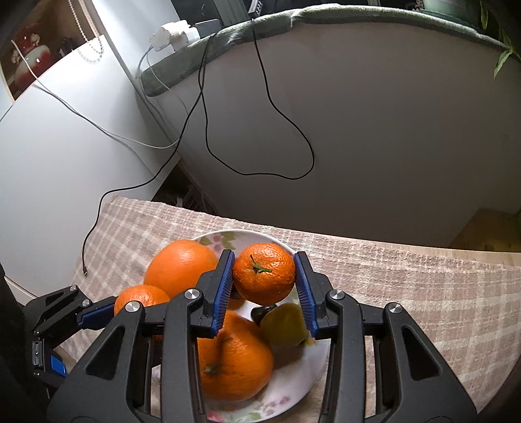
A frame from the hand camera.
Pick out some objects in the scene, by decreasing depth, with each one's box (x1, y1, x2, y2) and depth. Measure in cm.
large orange fruit: [144, 240, 218, 298], 13.1 cm
yellow green fruit: [260, 303, 308, 347], 11.2 cm
large orange fruit: [233, 243, 295, 306], 10.1 cm
large orange fruit: [198, 311, 274, 401], 9.2 cm
large orange fruit: [114, 285, 171, 315], 8.9 cm

